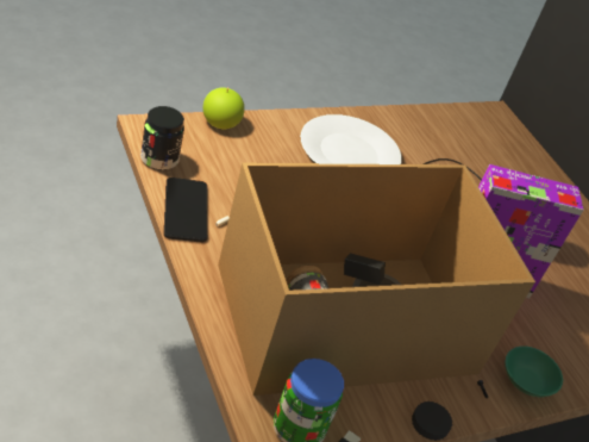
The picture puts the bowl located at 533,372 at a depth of 1.36 m.
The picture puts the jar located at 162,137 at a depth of 1.47 m.
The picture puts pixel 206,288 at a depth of 1.34 m.
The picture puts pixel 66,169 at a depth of 2.52 m.
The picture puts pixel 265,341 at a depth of 1.14 m.
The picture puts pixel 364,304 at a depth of 1.12 m.
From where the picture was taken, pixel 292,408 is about 1.11 m away.
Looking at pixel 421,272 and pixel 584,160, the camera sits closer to pixel 421,272.
